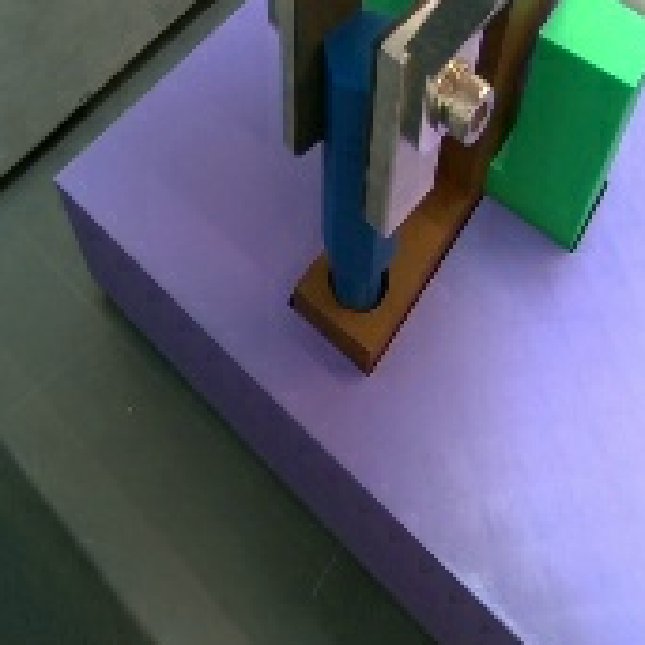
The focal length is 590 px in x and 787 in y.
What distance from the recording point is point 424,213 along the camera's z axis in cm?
20.3

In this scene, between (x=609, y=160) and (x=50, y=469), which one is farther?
(x=50, y=469)

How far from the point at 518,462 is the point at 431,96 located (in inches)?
3.70

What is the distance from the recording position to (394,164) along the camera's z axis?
0.428 ft

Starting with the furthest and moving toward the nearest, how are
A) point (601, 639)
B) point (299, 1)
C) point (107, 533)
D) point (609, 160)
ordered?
point (107, 533), point (609, 160), point (601, 639), point (299, 1)

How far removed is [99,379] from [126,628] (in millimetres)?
78

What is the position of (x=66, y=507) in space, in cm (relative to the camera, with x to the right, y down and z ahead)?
(-9.7, 5.2, 22.5)

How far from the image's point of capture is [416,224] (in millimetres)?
201

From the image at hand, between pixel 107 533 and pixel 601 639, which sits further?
pixel 107 533

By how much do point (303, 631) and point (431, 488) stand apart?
0.220 ft

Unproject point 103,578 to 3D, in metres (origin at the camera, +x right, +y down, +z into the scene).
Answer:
(-0.078, 0.069, 0.214)

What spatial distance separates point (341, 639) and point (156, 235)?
124mm

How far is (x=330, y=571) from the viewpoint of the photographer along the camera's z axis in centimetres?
21.5

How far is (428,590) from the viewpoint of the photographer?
0.182 metres

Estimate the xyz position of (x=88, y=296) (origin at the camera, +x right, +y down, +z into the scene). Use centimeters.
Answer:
(-10.6, -0.9, 26.6)

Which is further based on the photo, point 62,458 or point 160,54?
point 160,54

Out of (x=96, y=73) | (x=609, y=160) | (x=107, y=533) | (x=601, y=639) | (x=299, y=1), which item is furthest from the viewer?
(x=96, y=73)

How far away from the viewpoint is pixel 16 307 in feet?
0.865

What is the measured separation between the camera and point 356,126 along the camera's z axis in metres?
0.138

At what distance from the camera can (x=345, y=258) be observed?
171 mm

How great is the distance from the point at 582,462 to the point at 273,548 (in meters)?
0.108

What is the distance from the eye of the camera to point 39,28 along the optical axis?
295mm

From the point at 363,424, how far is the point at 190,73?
0.141 meters
